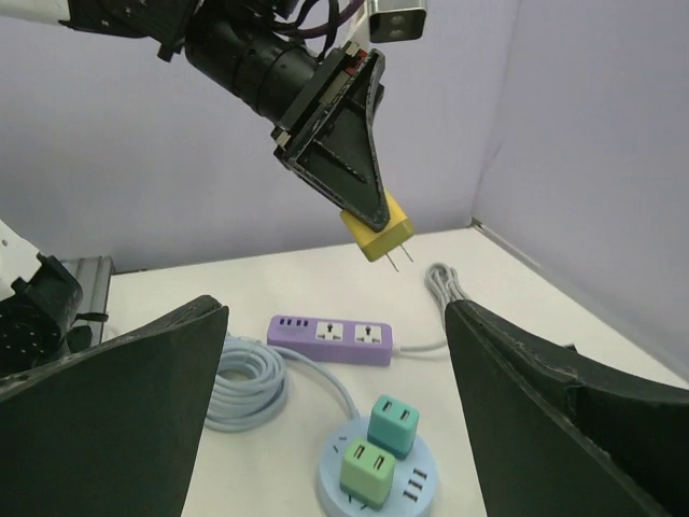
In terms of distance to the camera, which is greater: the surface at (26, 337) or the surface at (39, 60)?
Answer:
surface at (39, 60)
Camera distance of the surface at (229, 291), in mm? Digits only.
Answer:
655
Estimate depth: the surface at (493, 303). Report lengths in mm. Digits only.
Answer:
667
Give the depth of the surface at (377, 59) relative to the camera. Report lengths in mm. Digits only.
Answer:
287
